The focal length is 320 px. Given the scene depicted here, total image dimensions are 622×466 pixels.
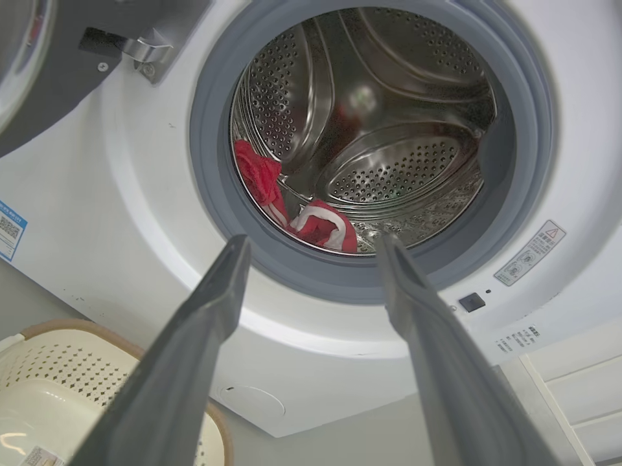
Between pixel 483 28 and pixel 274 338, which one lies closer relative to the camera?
pixel 483 28

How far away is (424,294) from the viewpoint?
82mm

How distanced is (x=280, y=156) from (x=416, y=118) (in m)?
0.30

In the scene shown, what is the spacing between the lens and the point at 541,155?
27.2 cm

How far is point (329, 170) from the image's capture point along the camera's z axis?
0.73 meters

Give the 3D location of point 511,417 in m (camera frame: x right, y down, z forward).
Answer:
(0.035, 0.032, 0.055)

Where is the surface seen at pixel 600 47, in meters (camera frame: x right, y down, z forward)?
(0.219, -0.140, 0.222)

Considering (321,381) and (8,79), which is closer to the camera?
(8,79)

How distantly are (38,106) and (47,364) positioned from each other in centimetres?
34.3

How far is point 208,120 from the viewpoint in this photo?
1.025 feet

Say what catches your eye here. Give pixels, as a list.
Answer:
- white rack [621,394]

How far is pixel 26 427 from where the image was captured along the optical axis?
40.1cm

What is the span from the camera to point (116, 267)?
1.379 feet

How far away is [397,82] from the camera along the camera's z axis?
60.3cm

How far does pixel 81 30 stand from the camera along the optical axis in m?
0.20

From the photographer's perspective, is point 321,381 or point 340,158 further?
point 340,158

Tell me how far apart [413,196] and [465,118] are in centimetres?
20.1

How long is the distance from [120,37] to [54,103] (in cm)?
7.2
